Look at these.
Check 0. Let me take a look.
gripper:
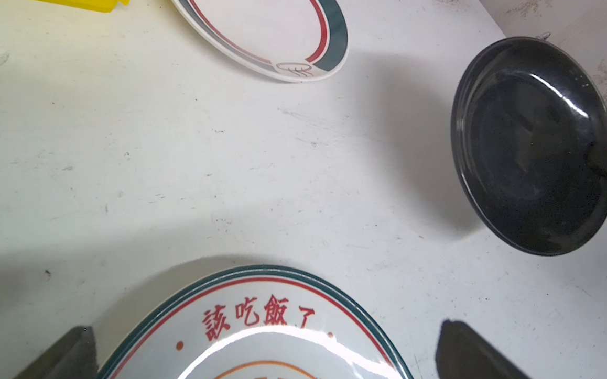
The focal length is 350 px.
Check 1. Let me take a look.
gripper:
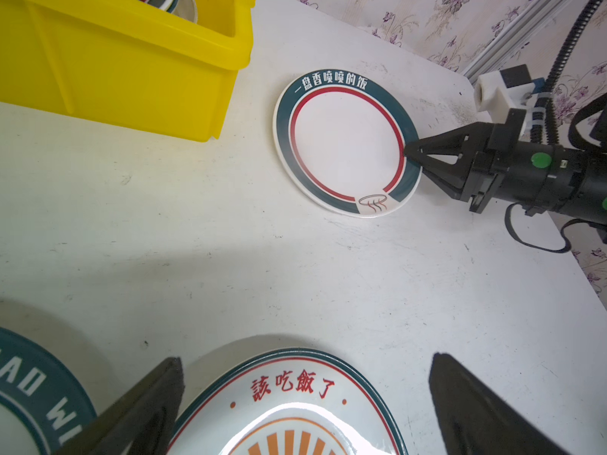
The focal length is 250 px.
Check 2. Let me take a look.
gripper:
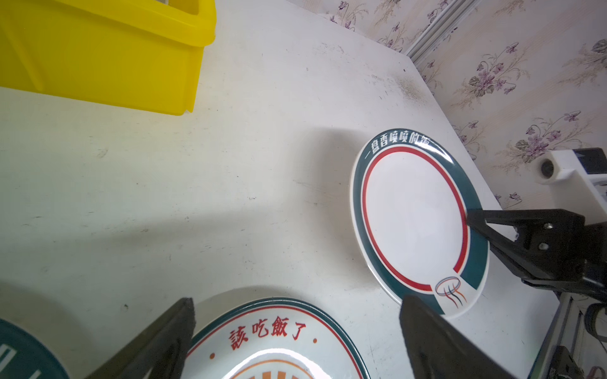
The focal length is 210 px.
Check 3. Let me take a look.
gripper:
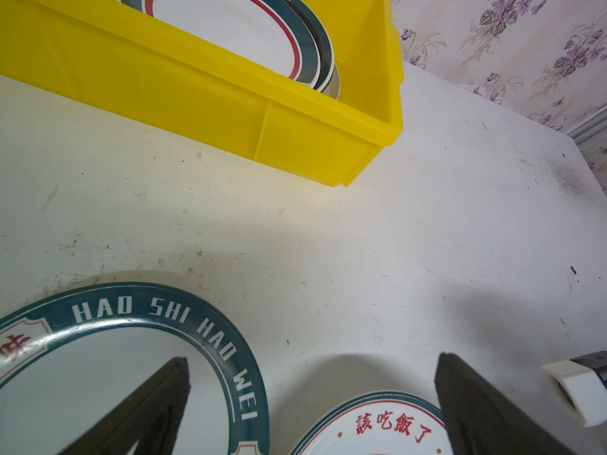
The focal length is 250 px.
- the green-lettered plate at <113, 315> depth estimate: 16.8 centimeters
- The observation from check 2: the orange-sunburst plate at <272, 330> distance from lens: 16.6 centimeters
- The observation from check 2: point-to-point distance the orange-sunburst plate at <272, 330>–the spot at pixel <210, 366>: 4.7 centimeters
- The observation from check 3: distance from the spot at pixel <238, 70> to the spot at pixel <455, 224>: 30.3 centimeters
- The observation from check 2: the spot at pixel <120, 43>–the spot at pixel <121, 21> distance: 2.1 centimeters
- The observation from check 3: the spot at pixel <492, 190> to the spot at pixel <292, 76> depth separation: 13.6 centimeters
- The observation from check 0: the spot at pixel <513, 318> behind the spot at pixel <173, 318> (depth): 15.4 centimeters
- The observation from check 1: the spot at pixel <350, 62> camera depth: 41.9 centimeters
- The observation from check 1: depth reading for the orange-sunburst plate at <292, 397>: 18.0 centimeters
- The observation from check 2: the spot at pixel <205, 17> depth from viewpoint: 14.3 centimeters
